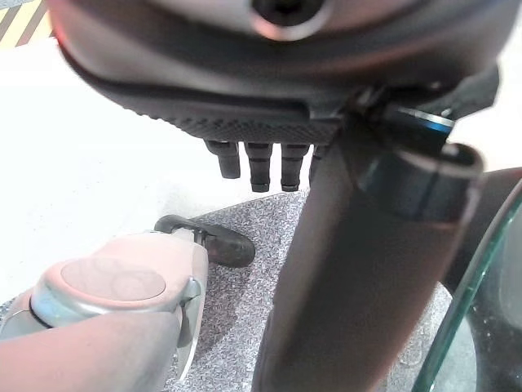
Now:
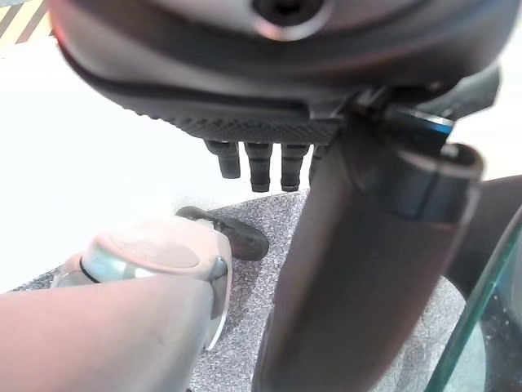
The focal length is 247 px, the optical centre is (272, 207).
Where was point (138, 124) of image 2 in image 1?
[112, 132]
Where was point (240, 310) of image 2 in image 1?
[228, 319]
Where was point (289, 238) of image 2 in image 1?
[276, 242]
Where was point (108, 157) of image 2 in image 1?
[82, 168]
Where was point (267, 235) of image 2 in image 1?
[253, 240]
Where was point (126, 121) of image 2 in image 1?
[100, 129]
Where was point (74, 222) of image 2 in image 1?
[51, 237]
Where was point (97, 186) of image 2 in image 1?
[73, 199]
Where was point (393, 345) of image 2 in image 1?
on the gripper
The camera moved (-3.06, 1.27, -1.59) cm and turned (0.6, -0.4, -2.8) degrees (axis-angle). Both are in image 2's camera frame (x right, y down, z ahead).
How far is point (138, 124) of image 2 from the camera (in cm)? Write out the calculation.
Same point in image 1: (112, 132)
Lens distortion: small
With the camera's turn undone = (112, 132) rotated by (-0.6, 0.4, 2.8) degrees = (119, 128)
Parallax in x = 119 − 138 = -19 px
Pixels from centre = 119 − 272 = -153 px
Depth = (focal length × move right − pixels from centre × move ahead) / parallax = (247 × (-3.06) − (-153) × (-1.59)) / (-19) = (-755.82 − 243.27) / (-19) = -999.09 / (-19) = 52.6 cm
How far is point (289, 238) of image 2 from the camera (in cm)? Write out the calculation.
Same point in image 1: (276, 242)
Lens distortion: small
With the camera's turn undone = (276, 242) rotated by (-0.6, 0.4, 2.8) degrees = (276, 245)
Parallax in x = 276 − 289 = -13 px
Pixels from centre = 276 − 272 = 4 px
Depth = (focal length × move right − pixels from centre × move ahead) / parallax = (247 × (-3.06) − 4 × (-1.59)) / (-13) = (-755.82 − (-6.36)) / (-13) = -749.46 / (-13) = 57.7 cm
